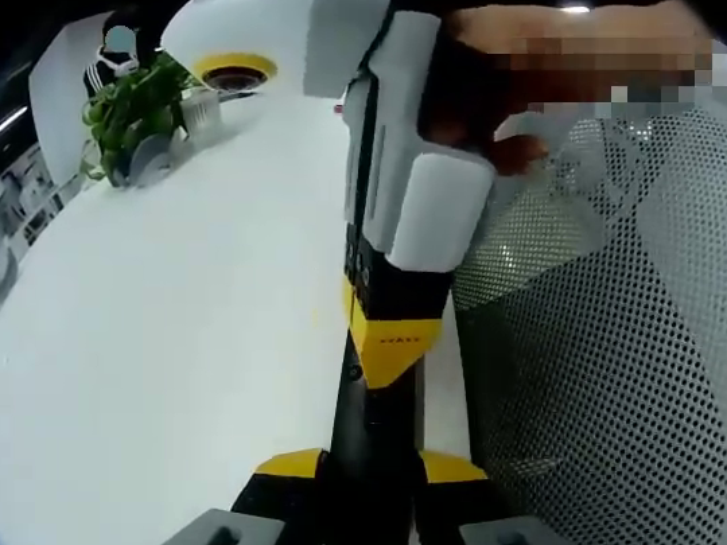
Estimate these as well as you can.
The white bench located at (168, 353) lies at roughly 15.8 cm from the camera.
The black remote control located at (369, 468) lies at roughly 9.3 cm from the camera.
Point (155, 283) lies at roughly 21.0 cm from the camera.
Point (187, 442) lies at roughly 11.6 cm from the camera.
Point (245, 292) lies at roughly 19.5 cm from the camera.
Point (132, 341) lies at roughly 16.5 cm from the camera.
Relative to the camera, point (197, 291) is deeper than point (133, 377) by 5.6 cm.
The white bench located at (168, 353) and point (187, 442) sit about 6.8 cm from each other.
